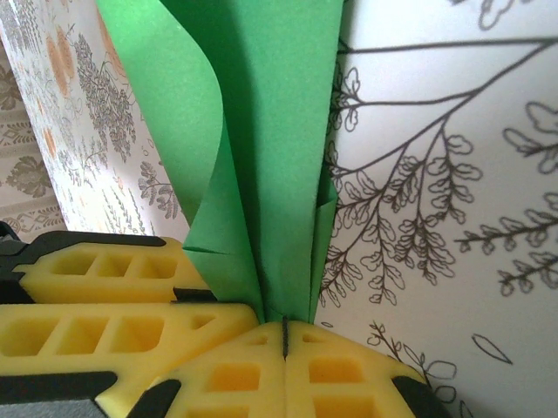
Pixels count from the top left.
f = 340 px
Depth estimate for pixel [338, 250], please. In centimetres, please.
Depth: 7.1 centimetres.
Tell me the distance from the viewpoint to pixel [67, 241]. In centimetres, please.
It's 10.6 centimetres away.
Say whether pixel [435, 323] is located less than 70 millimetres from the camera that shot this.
Yes
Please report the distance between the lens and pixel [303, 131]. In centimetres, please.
6.2 centimetres from the camera.
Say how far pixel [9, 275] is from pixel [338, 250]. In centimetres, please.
That's roughly 8.6 centimetres.
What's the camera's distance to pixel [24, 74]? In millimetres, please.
Around 395 millimetres.
